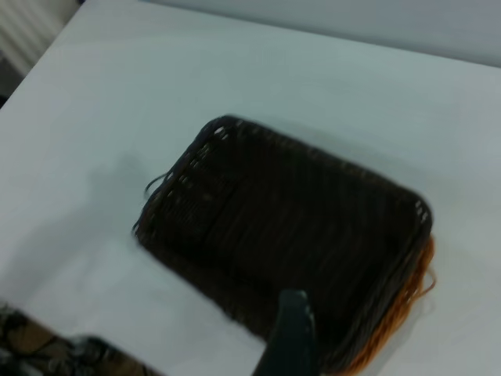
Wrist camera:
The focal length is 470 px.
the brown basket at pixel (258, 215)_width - 20.9cm.
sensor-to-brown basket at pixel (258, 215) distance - 66.5cm.
